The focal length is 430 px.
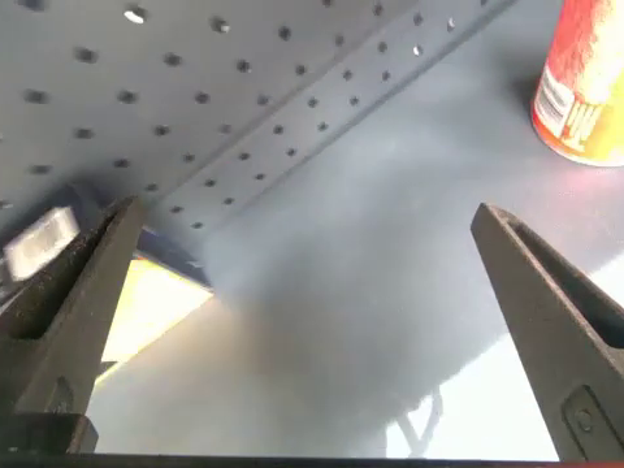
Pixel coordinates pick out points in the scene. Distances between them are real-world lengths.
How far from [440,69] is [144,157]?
196 mm

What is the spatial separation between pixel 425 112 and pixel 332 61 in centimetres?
7.4

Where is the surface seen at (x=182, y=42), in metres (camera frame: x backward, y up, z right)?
(-0.177, 0.081, -0.055)

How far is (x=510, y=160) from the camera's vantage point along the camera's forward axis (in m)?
0.251

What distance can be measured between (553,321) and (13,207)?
0.206 meters

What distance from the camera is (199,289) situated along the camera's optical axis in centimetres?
24.7

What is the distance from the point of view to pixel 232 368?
238 mm

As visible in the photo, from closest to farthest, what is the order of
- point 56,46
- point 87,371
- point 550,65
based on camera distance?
point 87,371 → point 56,46 → point 550,65

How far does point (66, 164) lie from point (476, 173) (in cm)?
21.4

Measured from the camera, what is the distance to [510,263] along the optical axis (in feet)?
0.362

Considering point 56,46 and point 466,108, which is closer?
point 56,46

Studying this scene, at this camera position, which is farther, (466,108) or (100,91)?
(466,108)

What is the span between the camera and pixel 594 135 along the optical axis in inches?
8.78

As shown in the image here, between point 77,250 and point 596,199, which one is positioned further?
point 596,199

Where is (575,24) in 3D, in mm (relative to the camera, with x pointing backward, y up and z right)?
(-190, 88, 110)

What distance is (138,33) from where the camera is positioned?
6.39 inches

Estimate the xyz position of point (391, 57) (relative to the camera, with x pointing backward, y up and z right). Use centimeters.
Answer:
(-26.3, 10.6, 4.7)

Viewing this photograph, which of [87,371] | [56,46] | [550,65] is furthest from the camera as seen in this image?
[550,65]

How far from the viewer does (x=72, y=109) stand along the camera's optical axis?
167 mm

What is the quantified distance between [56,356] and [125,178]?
0.497 ft

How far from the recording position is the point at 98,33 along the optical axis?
6.02 inches

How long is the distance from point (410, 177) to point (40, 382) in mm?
226

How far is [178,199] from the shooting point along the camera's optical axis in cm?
24.2
